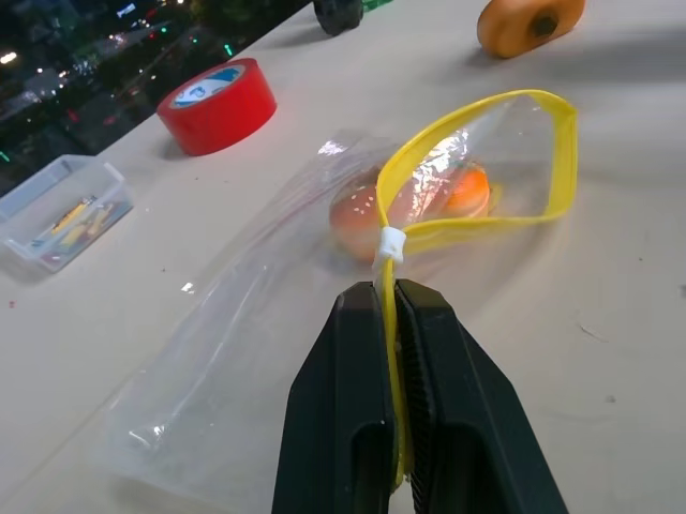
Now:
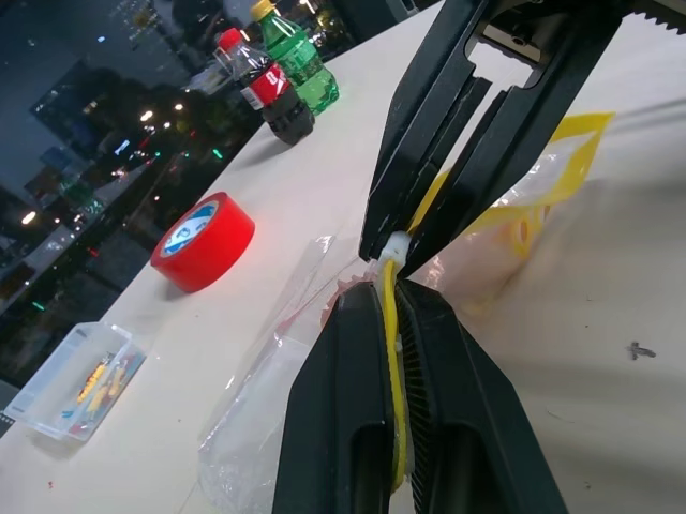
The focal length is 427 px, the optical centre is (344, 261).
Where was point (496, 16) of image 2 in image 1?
moved
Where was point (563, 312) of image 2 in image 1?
[614, 229]
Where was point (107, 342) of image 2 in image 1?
[92, 183]
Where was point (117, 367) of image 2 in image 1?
[99, 210]
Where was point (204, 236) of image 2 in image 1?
[220, 99]
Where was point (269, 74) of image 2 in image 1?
out of view
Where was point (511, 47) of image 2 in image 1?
out of view
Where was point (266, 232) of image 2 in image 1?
[287, 116]
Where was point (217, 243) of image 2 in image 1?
[234, 110]
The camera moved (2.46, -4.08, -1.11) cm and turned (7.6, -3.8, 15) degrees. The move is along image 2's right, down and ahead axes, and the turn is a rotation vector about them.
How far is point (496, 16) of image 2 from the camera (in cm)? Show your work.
Match in image 1: it moved, so can't triangulate
Estimated depth ≈ 10.5 cm
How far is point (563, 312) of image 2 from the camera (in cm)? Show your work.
Match in image 1: (614, 229)
Lens distortion: small
Without the rotation = (614, 229) rotated by (-7.6, 3.8, -15) degrees = (641, 210)
Disparity in y = 210 − 312 = -102 px
Pixels from centre = 210 − 261 = -51 px
Depth = (focal length × move down − pixels from centre × move ahead) ÷ disparity = (427 × (-4.08) − (-51) × (-1.11)) ÷ (-102) = (-1742.16 − 56.61) ÷ (-102) = -1798.77 ÷ (-102) = 17.6 cm
